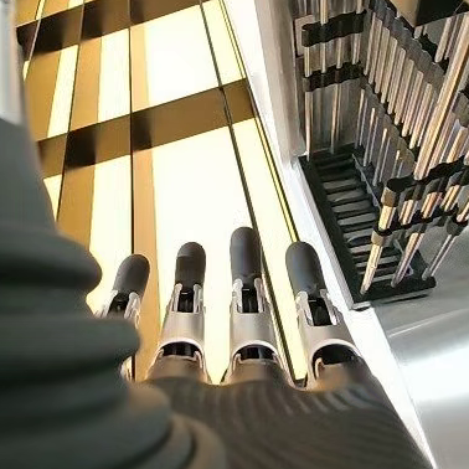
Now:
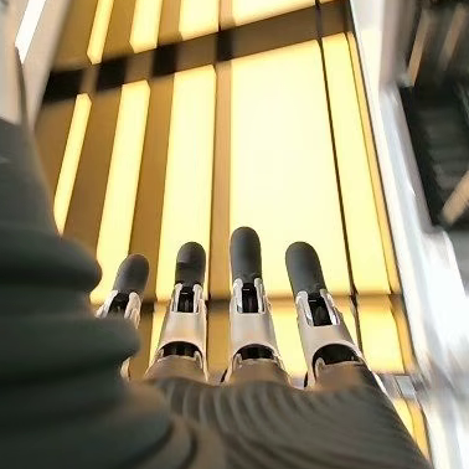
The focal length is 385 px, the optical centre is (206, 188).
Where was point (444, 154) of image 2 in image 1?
[351, 221]
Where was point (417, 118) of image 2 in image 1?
[319, 186]
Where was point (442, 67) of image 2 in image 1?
[334, 140]
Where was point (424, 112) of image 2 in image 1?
[325, 181]
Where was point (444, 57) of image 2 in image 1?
[333, 130]
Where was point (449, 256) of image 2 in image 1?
[375, 325]
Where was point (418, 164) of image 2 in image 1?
[329, 232]
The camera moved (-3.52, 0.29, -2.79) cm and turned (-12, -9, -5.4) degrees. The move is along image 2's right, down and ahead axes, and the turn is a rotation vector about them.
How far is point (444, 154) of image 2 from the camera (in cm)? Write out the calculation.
In image 1: (351, 221)
Lens distortion: too large to triangulate
Depth by eye ≈ 47.8 cm
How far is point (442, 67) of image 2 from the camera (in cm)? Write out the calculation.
In image 1: (334, 140)
Lens distortion: too large to triangulate
Depth by eye ≈ 48.9 cm
